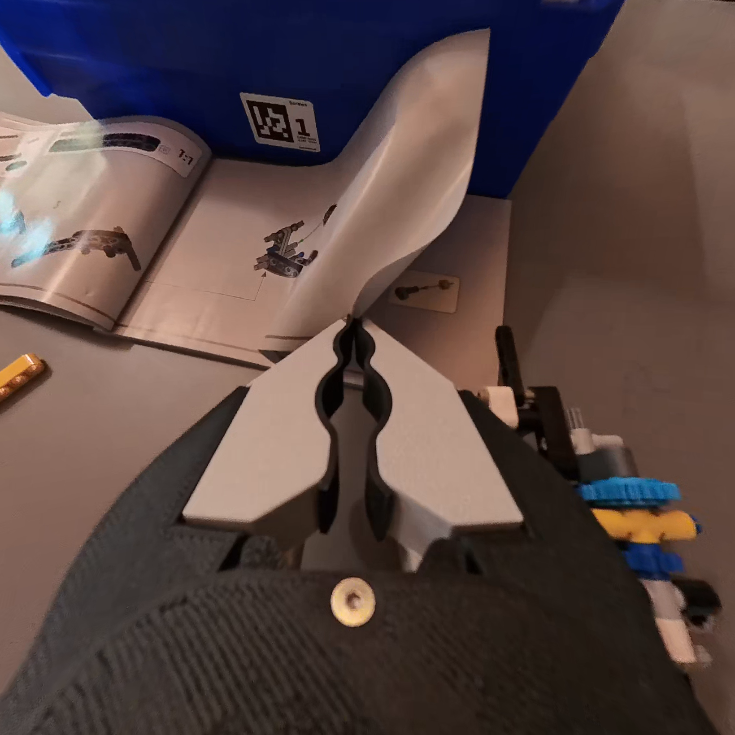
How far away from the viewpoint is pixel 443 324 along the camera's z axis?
0.18m

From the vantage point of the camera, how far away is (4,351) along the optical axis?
17.6 cm

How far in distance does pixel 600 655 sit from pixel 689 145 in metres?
0.30

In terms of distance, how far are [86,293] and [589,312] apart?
245mm

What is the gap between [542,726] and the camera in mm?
42

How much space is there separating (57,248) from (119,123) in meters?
0.09

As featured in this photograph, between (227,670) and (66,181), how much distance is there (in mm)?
257

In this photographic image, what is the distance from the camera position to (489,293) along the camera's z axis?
0.605ft

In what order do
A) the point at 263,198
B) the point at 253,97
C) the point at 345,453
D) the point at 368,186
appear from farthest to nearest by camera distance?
the point at 263,198
the point at 253,97
the point at 345,453
the point at 368,186

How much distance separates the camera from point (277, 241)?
19.7cm

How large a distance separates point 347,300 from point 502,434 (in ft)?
0.27

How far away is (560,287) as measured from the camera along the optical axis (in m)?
0.19

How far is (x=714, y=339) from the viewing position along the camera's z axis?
0.583 ft

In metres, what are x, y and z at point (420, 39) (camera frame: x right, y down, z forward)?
(0.021, -0.131, 0.138)

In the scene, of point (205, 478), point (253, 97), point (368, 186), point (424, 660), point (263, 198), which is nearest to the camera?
point (424, 660)

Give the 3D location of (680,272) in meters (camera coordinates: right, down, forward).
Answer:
(0.163, -0.050, 0.191)

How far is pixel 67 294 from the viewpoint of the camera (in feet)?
0.54

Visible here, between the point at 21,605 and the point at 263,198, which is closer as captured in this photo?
the point at 21,605

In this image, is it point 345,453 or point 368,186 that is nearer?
point 368,186

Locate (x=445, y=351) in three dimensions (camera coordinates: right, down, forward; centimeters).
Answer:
(3.7, -0.8, 17.3)

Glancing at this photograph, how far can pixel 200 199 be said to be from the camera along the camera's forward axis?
0.686 ft

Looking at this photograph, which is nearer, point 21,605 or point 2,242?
point 21,605

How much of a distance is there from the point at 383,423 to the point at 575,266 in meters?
0.16
